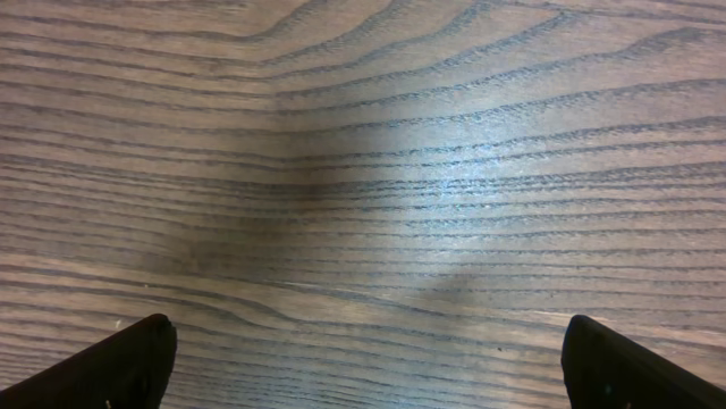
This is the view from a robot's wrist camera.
In this picture, how far from the camera is the point at (418, 158)?
The point at (418, 158) has a depth from the camera of 14.8 cm.
Say the depth of the point at (598, 361).
The distance from the camera to the point at (598, 361) is 7.8 cm.
From the camera, how far is the point at (301, 230)?
Looking through the camera, the point at (301, 230) is about 14.9 cm away.
How far would I have to move to get from the point at (45, 301) to the point at (36, 266) in a straight line?
Straight-line distance, the point at (45, 301) to the point at (36, 266): 1.5 cm.
Please tell me the depth of the point at (210, 94) as seen from the camera.
The point at (210, 94) lies at roughly 14.8 cm from the camera.
